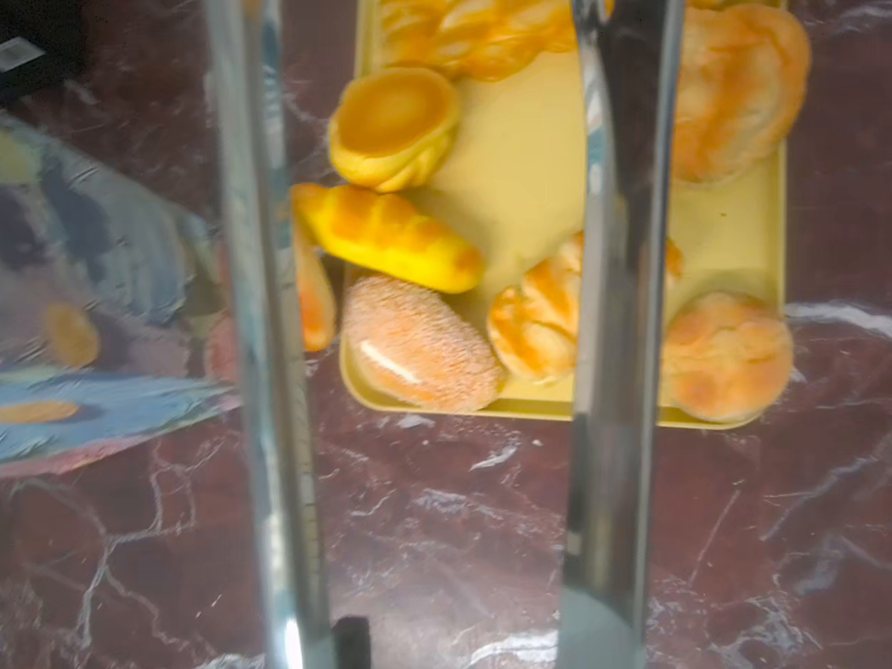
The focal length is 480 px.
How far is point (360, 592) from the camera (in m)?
0.328
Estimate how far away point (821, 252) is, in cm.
27.8
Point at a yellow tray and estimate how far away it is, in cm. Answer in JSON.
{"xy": [507, 189], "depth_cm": 31.9}
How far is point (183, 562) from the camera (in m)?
0.361
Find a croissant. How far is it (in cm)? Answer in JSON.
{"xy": [366, 227], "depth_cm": 27.7}
